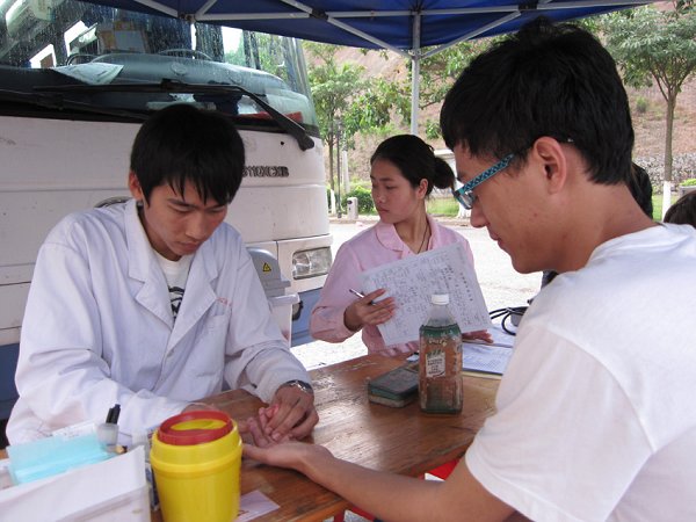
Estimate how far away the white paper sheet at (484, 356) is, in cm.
192.6
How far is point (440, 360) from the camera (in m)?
1.438
